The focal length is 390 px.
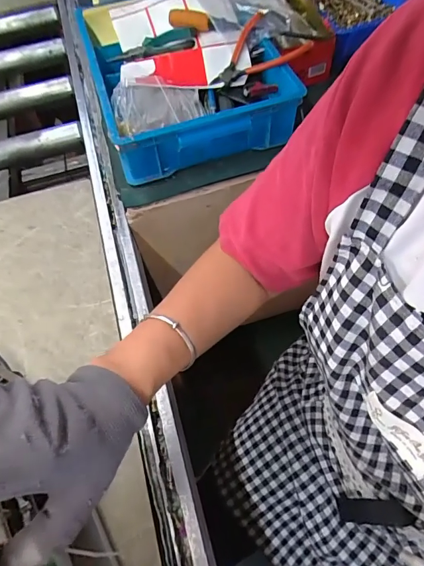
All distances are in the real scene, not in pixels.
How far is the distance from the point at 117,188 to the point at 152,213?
0.222 feet

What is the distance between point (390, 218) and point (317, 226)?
0.067 metres

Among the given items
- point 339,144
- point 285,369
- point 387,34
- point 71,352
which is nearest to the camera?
point 387,34

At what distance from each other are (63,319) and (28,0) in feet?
3.492

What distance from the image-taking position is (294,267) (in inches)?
14.66

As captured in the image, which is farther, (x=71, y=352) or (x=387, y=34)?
(x=71, y=352)

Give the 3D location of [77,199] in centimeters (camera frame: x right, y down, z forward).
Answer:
(-20.8, -12.8, 59.9)

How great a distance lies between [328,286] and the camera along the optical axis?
33.5 cm

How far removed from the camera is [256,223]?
364 mm

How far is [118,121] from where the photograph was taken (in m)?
0.545

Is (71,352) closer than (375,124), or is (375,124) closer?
(375,124)

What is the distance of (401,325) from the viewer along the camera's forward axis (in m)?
0.266

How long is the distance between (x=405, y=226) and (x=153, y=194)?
386 mm

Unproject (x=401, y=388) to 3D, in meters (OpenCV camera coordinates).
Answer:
(0.139, 0.077, 0.289)

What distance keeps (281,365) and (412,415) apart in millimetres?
333

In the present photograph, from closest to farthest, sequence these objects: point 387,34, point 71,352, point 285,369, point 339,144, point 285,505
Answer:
point 387,34 → point 339,144 → point 71,352 → point 285,505 → point 285,369

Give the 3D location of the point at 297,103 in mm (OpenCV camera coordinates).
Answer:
(121, -255, 555)

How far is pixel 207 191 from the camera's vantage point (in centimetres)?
57.1

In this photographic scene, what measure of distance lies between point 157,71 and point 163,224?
0.807 feet

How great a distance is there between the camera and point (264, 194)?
35.5 centimetres

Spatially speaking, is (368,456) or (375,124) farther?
(368,456)

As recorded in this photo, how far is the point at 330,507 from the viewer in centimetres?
51.9

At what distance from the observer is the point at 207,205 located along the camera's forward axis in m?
0.595
